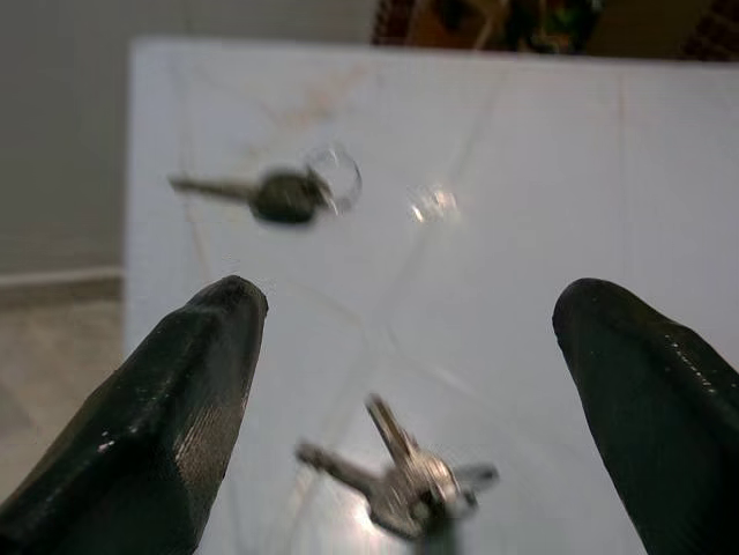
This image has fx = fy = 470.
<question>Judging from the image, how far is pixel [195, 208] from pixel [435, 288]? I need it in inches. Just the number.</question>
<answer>5.0</answer>
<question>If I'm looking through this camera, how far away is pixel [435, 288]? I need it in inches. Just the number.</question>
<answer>9.1</answer>
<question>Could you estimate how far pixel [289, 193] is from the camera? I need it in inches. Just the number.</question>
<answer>9.6</answer>
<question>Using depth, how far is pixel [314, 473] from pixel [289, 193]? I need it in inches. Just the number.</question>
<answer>5.5</answer>
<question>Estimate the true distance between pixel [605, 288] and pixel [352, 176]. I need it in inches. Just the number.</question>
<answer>8.2</answer>
